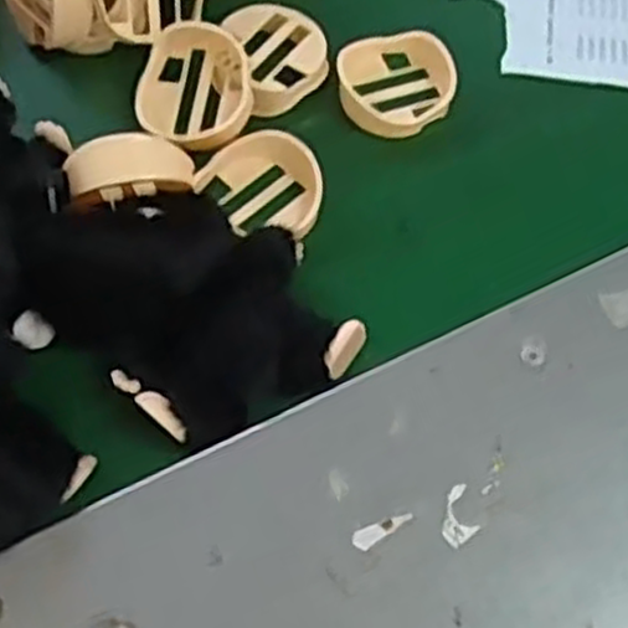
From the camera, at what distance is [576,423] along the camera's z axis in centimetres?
35.5

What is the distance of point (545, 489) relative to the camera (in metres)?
0.341

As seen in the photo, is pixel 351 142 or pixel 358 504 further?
pixel 351 142

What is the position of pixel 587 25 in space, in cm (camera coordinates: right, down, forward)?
(14.6, -15.3, 49.5)

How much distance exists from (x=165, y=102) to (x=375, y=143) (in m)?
0.103

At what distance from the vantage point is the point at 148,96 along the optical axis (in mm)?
452

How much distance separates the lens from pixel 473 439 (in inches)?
13.88

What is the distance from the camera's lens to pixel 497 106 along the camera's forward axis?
1.534ft

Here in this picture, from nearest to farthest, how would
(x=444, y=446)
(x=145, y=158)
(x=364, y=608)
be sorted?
(x=364, y=608)
(x=444, y=446)
(x=145, y=158)

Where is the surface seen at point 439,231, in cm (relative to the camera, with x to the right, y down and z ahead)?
(5.9, -3.8, 43.2)

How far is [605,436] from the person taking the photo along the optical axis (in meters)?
0.352

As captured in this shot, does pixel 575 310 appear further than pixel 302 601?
Yes

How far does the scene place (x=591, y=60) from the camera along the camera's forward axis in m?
0.483

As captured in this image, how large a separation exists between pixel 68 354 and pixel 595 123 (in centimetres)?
27.8

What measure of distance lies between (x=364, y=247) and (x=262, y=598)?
168 millimetres

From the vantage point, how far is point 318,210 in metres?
0.423

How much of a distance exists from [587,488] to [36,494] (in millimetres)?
205

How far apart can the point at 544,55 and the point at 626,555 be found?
0.271 metres

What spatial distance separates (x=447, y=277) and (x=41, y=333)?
0.589 ft

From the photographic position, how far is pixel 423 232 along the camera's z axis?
43.0cm

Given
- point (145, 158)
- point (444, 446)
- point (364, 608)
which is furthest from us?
point (145, 158)

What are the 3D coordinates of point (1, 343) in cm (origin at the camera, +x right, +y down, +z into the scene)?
(-11.8, 1.1, 35.4)

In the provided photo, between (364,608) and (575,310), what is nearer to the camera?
(364,608)
